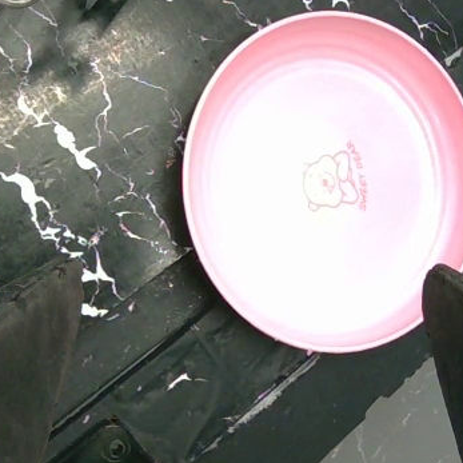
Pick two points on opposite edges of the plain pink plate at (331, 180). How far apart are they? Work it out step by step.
True span ≈ 19.8 cm
Edges: (332, 12), (332, 351)
Span in pixels = 351 − 12 = 339 px
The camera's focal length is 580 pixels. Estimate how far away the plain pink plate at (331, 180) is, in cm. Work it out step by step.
Distance from the camera = focal length × true span ÷ span in pixels = 580 × 19.8 ÷ 339 = 33.9 cm
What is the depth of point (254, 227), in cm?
34.0
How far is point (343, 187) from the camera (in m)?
0.363
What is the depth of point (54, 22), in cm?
31.0
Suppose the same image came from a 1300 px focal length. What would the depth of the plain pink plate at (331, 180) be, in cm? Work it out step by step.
Distance from the camera = focal length × true span ÷ span in pixels = 1300 × 19.8 ÷ 339 = 75.9 cm
